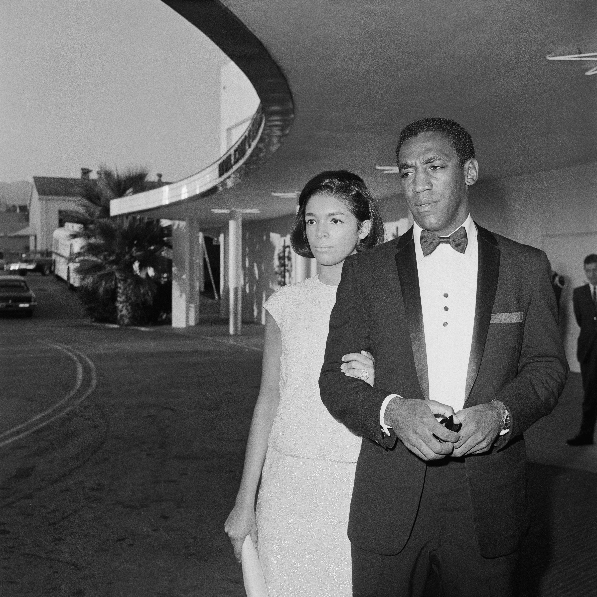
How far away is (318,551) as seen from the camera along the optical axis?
2.32 m

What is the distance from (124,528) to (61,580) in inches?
33.1

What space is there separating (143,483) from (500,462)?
15.6 feet

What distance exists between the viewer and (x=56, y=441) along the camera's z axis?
7.61 meters

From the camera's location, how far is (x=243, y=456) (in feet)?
23.4

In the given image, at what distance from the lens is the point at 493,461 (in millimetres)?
1794

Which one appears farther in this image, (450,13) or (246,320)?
(246,320)

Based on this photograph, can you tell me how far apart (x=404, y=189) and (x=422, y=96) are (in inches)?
239

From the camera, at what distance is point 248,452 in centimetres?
242

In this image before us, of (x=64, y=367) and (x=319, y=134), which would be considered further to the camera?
(x=64, y=367)

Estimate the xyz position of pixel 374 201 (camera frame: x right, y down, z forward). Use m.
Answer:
(0.25, -0.32, 2.43)

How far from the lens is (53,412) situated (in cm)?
924

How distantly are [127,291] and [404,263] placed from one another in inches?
842

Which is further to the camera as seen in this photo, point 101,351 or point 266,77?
point 101,351

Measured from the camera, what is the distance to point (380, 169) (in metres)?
12.4

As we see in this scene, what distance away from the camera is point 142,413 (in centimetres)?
913

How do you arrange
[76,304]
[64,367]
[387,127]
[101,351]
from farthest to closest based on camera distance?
[76,304] → [101,351] → [64,367] → [387,127]

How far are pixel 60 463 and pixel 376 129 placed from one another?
18.0ft

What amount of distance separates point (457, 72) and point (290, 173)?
6.65 m

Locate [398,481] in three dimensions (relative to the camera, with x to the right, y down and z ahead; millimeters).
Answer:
(248, 452, 1806)

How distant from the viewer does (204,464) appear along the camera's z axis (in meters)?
6.69

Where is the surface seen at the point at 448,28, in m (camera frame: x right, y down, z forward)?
(1.13, -2.03, 5.50)

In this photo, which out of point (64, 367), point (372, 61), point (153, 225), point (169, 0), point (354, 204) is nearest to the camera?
point (354, 204)
